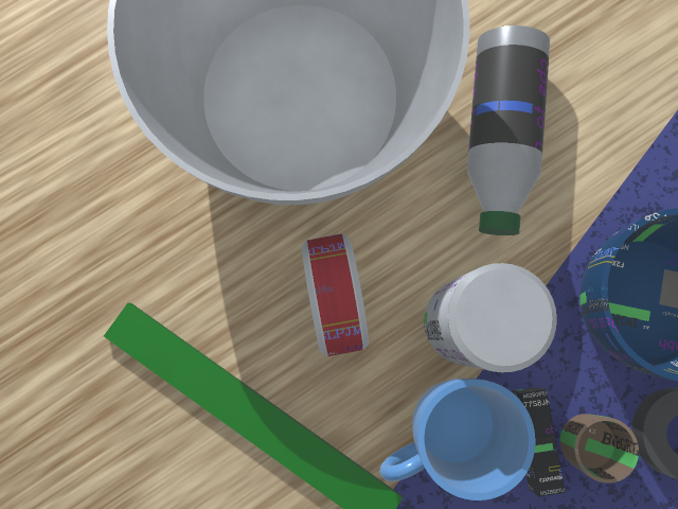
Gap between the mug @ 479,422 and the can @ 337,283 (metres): 0.054
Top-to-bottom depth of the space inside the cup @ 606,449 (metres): 0.032
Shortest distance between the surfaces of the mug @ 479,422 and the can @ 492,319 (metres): 0.007
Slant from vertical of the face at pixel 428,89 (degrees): 14
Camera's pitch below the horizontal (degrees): 83
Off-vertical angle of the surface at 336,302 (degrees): 80
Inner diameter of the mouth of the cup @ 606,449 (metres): 0.040
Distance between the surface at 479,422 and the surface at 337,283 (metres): 0.169
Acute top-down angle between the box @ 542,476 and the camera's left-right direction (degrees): 82
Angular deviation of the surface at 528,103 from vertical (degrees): 72
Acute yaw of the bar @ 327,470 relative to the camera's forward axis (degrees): 57
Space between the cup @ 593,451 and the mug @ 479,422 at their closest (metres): 0.043
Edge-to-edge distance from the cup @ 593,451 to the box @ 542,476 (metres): 0.009
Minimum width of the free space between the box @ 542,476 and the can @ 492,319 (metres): 0.030
